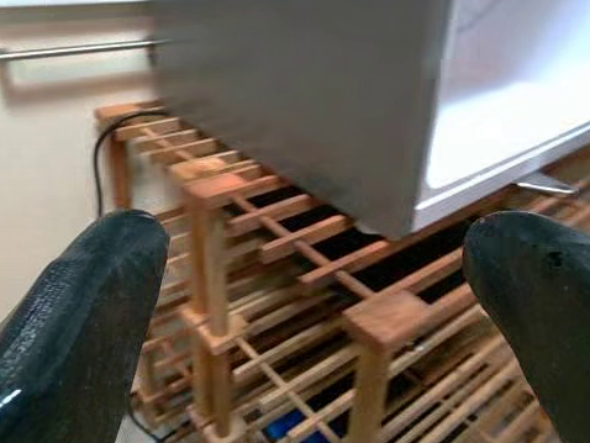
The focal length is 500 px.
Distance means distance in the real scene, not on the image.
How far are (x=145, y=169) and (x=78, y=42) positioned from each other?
0.634ft

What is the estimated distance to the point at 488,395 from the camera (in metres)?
0.566

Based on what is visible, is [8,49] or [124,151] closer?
[8,49]

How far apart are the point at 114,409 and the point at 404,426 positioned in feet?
1.514

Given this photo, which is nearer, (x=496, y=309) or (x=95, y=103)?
(x=496, y=309)

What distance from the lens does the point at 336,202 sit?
1.444ft

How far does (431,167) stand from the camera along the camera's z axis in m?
0.431

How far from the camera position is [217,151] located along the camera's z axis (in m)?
0.574

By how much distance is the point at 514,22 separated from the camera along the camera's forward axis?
627 mm

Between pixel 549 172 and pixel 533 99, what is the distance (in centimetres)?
10.3

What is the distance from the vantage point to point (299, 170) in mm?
467

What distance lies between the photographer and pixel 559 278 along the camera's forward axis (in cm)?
7.6

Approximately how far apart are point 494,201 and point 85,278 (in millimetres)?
493

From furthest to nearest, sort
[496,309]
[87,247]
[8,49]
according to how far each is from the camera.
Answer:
[8,49], [496,309], [87,247]

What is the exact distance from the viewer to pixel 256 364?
535mm

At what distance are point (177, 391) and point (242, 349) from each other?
0.418 meters

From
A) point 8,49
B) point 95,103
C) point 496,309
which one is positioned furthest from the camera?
point 95,103

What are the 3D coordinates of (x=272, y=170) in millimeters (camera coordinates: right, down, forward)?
(-24, -52, 503)

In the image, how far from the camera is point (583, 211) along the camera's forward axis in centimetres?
48.8

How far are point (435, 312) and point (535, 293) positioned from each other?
0.899 feet

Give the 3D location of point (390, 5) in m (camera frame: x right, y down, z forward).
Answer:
(0.063, -0.144, 0.326)

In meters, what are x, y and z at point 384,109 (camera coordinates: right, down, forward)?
(0.065, -0.082, 0.363)

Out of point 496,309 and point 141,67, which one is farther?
point 141,67
